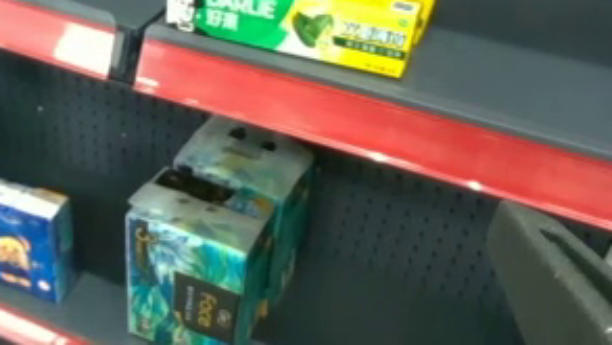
What's the camera's distance to pixel [97, 339] in cm? Round it. Return JSON. Answer: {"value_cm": 74}
What's the camera's distance to pixel [498, 103] in cm? Round it. Return JSON. Answer: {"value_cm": 50}
What's the camera's distance to pixel [44, 34] in cm? Round it. Return JSON. Answer: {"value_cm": 53}
What's the camera's distance to pixel [433, 247] in cm? Round it. Return JSON. Answer: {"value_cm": 90}
What's the camera's distance to pixel [222, 84] in cm? Round it. Return JSON. Answer: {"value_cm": 51}
What's the camera's distance to pixel [347, 333] in cm? Round it. Return JSON. Answer: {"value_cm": 84}
Camera distance of pixel [397, 134] in cm? Round it. Return JSON. Answer: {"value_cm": 49}
Report the point-to-point distance between pixel [498, 103] and pixel [397, 134]. (in cm) Round it. Return JSON. Answer: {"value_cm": 7}
